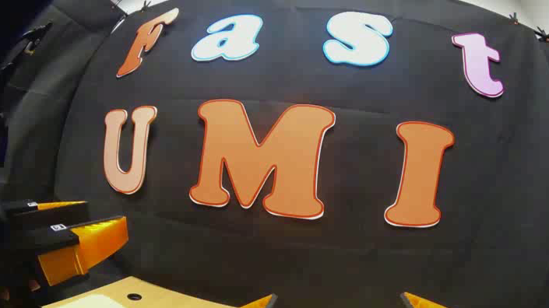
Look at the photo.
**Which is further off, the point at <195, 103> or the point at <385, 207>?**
The point at <195, 103>

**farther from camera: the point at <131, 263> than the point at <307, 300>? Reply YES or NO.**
YES

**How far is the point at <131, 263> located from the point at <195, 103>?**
24.9 in

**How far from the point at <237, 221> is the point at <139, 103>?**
20.8 in

